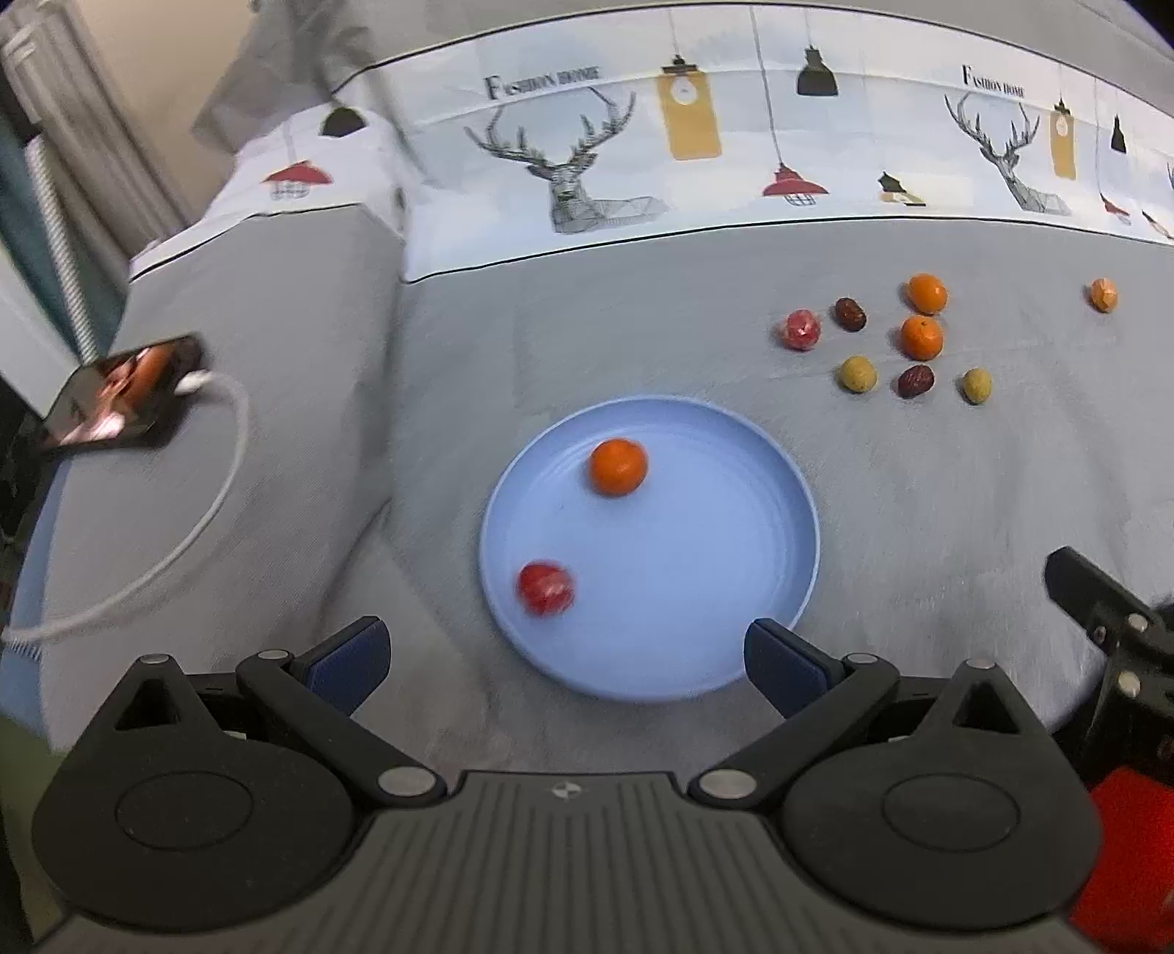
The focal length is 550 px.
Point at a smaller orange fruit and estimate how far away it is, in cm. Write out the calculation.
Location: (617, 461)
Edge pixels: (589, 467), (647, 467)
Apparent size = 647 − 589 = 58 px
Actual size ≈ 3.6 cm
Distance = focal length × actual size / apparent size = 550 × 3.6 / 58 = 34.1 cm
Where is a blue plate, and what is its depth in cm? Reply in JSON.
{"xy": [711, 548], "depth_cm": 31.9}
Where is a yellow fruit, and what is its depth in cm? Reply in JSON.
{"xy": [858, 376], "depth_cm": 35.6}
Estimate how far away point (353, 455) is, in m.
0.312
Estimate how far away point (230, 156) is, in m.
0.545
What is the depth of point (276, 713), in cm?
7.2
